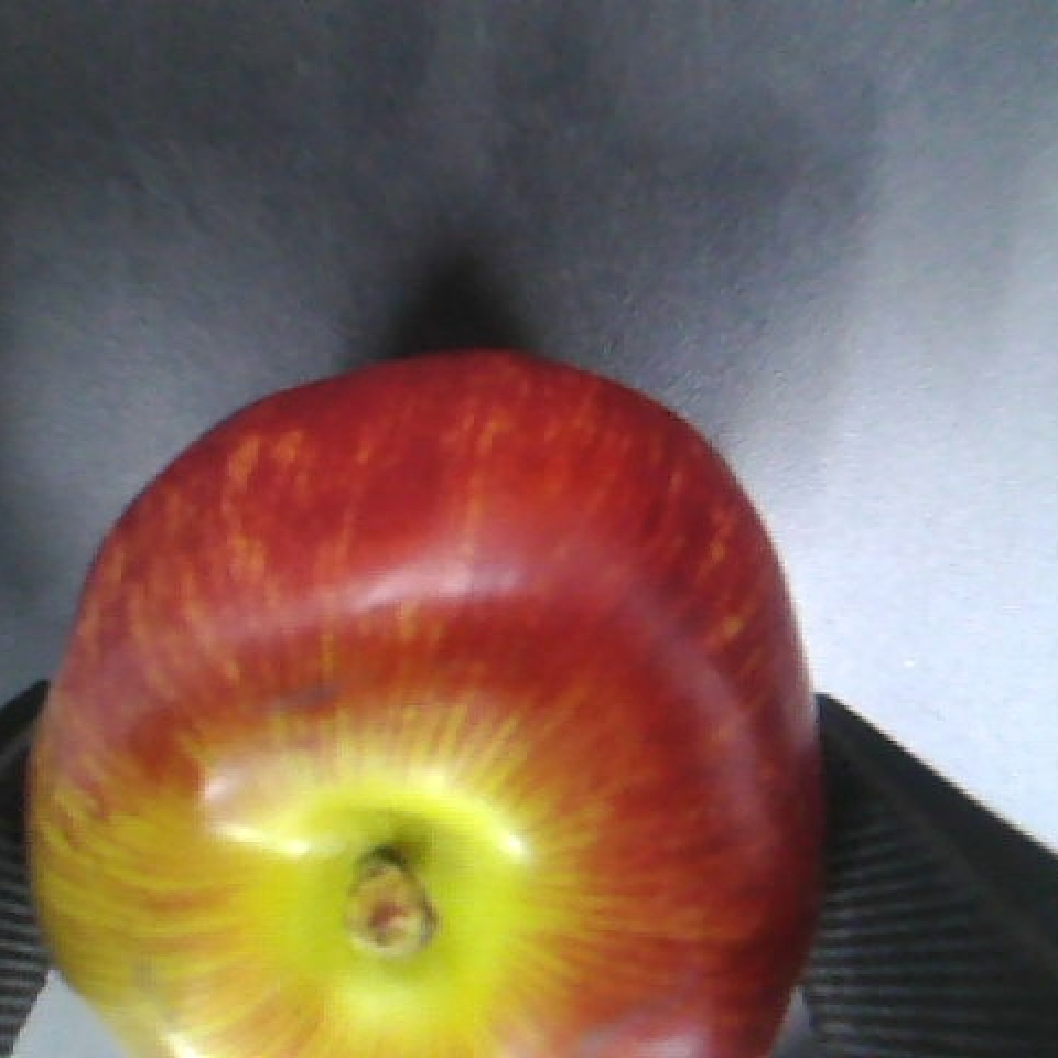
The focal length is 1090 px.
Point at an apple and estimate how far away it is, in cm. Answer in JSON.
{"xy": [426, 761], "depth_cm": 8.0}
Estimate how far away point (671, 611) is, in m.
0.08
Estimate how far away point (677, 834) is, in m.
0.08
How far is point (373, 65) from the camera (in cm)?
13.7
